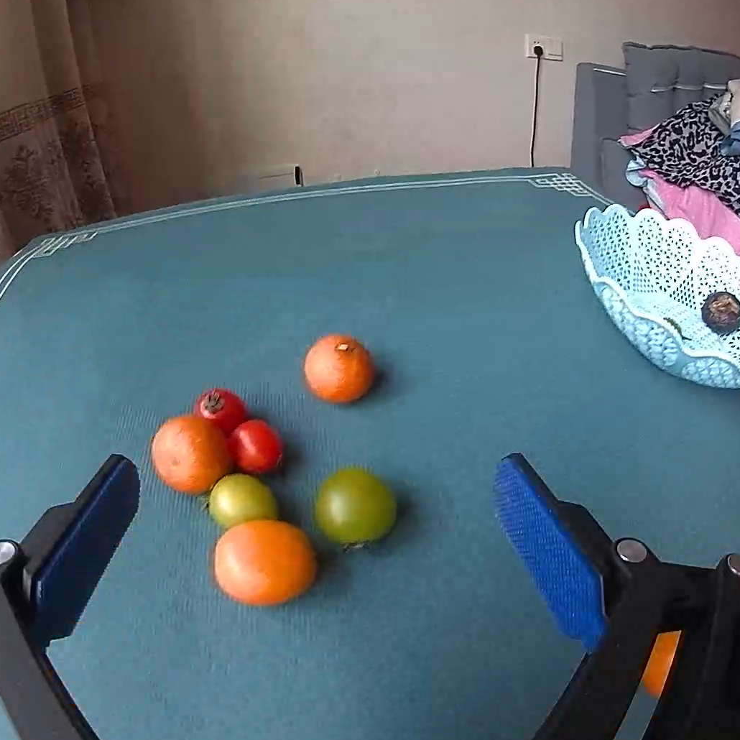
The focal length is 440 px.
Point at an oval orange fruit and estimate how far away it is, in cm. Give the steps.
Position in the image: (338, 366)
Endpoints: (304, 368), (373, 368)
Span in pixels = 373 - 304 = 69 px
Actual span ≈ 3.9 cm
Distance from the camera = focal length × actual span / span in pixels = 440 × 3.9 / 69 = 24.9 cm
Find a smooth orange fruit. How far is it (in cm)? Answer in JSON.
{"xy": [263, 560], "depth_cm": 15.5}
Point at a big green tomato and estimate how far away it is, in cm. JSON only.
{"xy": [354, 511], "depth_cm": 17.3}
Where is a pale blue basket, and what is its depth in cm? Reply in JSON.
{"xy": [649, 268], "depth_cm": 30.9}
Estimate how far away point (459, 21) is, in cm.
116.6
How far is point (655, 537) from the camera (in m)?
0.16
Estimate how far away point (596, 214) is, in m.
0.30
